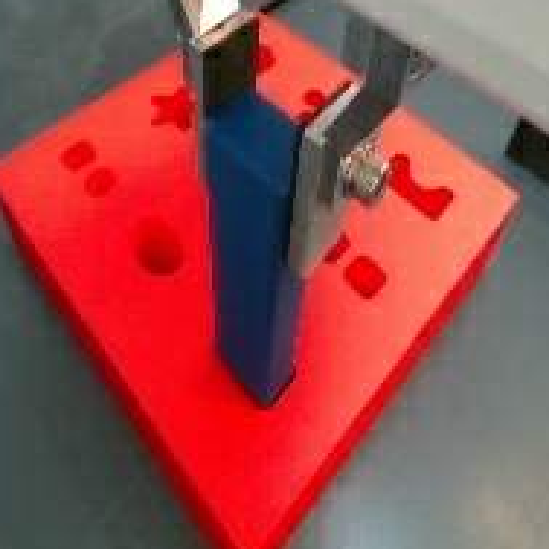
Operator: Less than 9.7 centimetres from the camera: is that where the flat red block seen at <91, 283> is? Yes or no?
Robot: No
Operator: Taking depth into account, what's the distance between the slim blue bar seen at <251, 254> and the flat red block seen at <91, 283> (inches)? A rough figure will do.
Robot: 5 inches
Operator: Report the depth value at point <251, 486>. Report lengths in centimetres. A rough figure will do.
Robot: 18 centimetres
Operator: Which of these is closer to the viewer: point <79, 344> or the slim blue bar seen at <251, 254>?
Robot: The slim blue bar seen at <251, 254>
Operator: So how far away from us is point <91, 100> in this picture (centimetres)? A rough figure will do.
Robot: 36 centimetres
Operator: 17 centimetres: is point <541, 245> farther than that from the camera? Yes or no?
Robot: Yes
